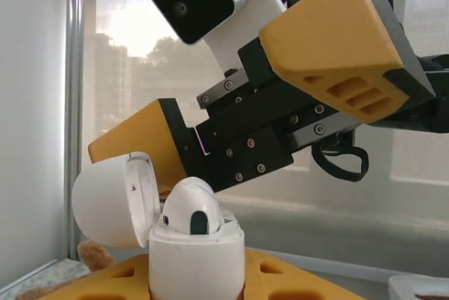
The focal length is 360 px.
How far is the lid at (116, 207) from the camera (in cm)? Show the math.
Real size ≈ 2.3 cm
Endpoints: (106, 160), (125, 247)
Size in the image = √((125 − 106)² + (247 − 160)²) = 89 px
Distance = focal length × real size ÷ size in the image = 360 × 2.3 ÷ 89 = 9.3 cm
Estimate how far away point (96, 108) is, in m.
0.909
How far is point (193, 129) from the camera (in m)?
0.223
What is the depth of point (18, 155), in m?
0.783
